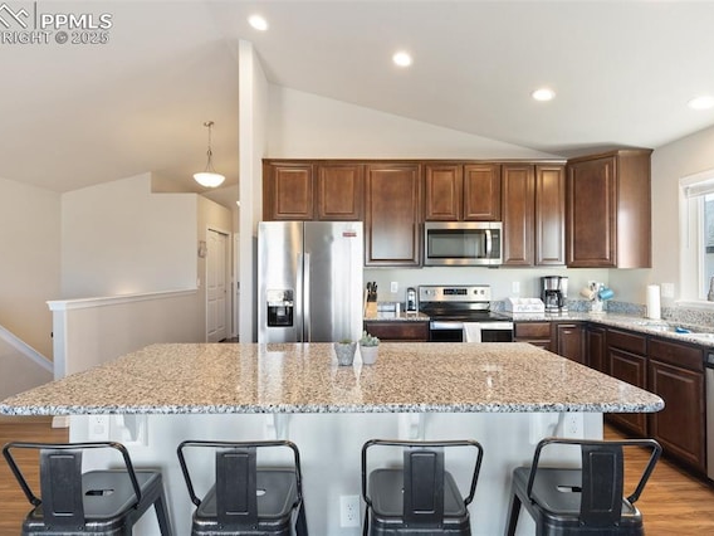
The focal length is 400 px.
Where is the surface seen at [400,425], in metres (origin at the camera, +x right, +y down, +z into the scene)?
(0.17, 0.62, 1.59)

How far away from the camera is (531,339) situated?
11.8 feet

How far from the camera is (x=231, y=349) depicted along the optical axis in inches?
83.9

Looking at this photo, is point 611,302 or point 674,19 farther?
point 611,302

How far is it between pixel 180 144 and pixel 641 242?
575 cm

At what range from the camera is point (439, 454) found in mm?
1103

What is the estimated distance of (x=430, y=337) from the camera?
11.8 ft

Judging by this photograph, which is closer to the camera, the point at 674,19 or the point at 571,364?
the point at 571,364

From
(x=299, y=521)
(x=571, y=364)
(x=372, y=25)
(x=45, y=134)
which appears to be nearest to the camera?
(x=299, y=521)

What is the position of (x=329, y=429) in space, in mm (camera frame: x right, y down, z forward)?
(-110, 661, 1655)

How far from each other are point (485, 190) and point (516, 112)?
732 millimetres

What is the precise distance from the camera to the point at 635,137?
3423 mm

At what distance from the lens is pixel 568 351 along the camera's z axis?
358 cm

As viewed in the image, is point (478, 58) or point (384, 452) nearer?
point (384, 452)

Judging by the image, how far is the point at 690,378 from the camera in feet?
8.29

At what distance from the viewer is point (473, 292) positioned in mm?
4191

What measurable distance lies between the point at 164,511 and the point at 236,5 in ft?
10.5

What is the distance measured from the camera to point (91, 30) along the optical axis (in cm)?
324

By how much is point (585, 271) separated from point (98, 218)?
7003mm

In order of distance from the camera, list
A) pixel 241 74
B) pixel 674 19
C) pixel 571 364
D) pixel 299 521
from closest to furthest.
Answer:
pixel 299 521 → pixel 571 364 → pixel 674 19 → pixel 241 74

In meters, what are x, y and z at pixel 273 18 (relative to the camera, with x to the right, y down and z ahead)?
(-0.62, -1.85, 3.01)

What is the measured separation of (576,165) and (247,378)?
3677mm

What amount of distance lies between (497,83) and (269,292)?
2.44 meters
